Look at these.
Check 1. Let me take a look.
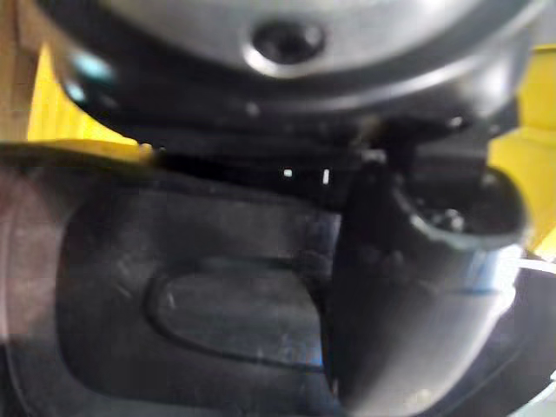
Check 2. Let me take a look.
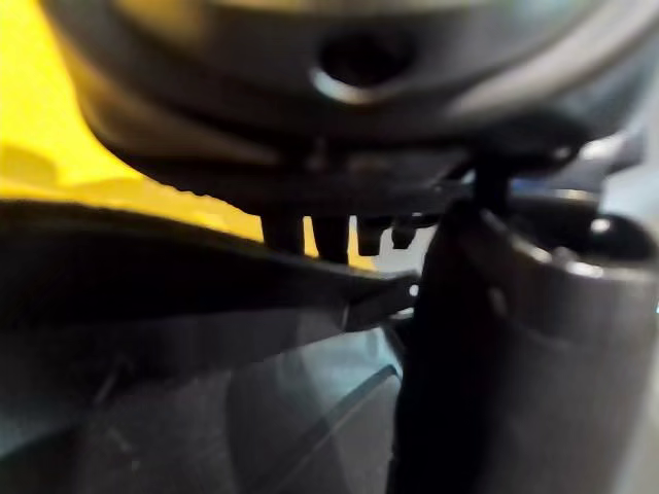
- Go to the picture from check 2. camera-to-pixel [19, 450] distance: 6.9 centimeters.
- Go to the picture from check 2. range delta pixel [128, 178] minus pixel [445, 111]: 8.2 centimeters.
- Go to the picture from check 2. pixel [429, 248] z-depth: 6.4 centimeters.
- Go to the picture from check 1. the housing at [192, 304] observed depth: 10.7 centimeters.
